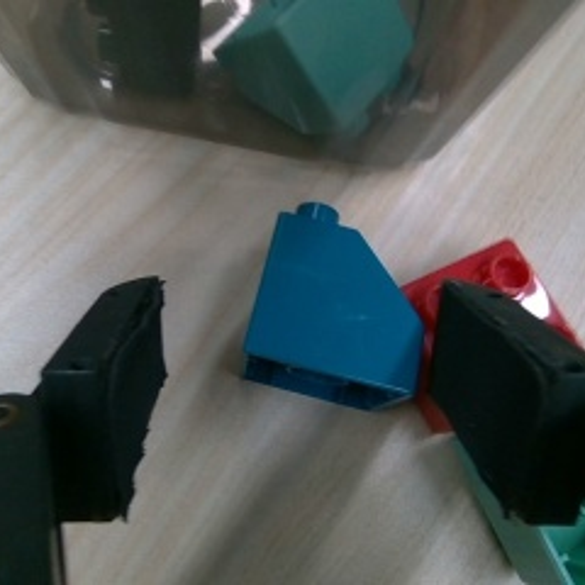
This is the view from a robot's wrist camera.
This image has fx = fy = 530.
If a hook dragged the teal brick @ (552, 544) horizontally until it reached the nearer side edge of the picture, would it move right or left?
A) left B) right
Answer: B
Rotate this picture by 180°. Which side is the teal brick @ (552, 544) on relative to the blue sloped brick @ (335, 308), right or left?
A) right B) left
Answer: B
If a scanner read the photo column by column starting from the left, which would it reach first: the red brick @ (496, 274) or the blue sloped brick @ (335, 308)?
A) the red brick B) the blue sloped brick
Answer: B
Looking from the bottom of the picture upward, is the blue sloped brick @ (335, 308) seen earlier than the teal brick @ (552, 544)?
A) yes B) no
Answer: B
